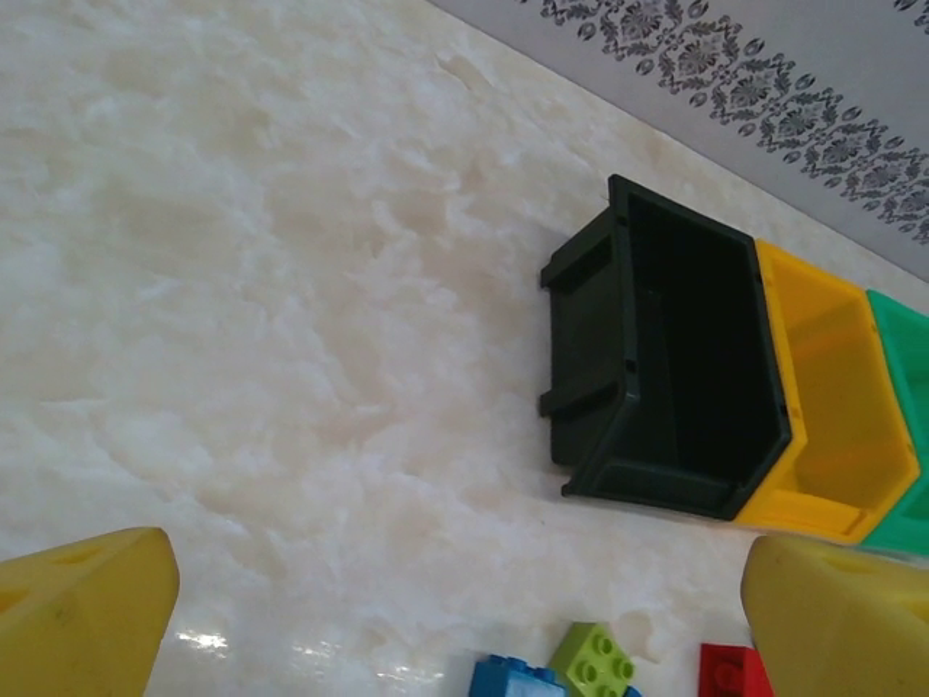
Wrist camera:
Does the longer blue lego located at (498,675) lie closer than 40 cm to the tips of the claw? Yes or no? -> yes
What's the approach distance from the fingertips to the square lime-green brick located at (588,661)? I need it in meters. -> about 0.113 m
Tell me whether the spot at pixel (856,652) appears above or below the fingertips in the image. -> below
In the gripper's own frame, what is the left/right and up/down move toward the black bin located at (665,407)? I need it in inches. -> right: 5.6 in, down: 5.2 in
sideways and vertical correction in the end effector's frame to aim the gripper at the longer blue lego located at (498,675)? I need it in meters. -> right: 0.018 m, down: 0.169 m
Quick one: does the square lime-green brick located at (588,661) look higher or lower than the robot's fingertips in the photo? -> lower
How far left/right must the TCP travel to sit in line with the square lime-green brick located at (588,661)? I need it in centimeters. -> right: 6.3 cm
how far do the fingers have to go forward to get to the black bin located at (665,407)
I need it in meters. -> about 0.267 m
